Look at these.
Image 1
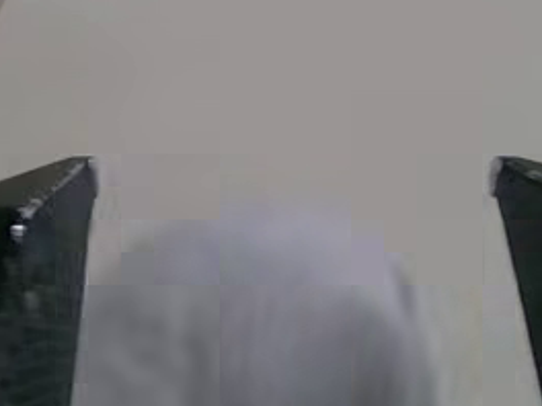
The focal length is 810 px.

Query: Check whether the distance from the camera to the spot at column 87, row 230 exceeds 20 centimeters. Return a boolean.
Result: false
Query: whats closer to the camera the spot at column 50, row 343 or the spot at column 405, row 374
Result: spot at column 50, row 343
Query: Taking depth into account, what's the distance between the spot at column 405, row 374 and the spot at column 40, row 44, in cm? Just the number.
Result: 15.4
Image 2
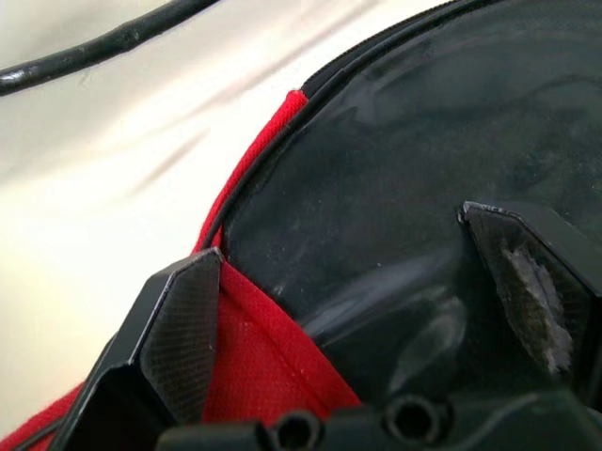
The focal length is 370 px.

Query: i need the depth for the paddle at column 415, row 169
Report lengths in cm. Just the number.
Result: 10.9
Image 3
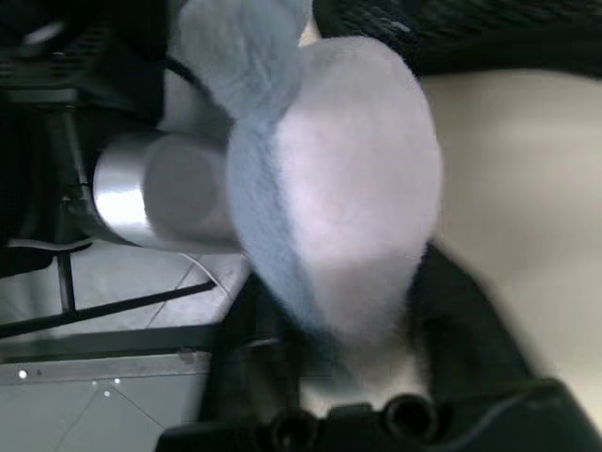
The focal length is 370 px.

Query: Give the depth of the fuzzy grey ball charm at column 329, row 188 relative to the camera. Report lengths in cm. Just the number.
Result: 5.6
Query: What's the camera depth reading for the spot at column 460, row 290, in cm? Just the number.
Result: 6.4
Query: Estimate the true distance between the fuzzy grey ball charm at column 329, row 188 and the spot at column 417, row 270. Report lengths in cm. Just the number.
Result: 2.5
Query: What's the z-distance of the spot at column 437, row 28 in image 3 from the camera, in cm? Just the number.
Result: 13.7
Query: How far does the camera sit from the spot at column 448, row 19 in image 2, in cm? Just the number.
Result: 11.6
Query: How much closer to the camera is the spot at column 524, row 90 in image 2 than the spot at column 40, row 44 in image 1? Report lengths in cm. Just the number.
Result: 12.8
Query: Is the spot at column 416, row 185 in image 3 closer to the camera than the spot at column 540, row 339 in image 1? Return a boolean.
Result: true
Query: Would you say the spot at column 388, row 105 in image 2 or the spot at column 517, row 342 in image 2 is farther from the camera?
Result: spot at column 388, row 105 in image 2
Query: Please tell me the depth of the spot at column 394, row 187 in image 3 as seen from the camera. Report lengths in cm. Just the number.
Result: 6.1
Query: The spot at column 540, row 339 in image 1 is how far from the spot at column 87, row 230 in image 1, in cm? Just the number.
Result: 5.4
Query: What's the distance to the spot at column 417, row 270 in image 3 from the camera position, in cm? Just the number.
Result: 6.7
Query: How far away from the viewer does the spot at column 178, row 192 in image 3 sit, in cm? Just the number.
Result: 26.1
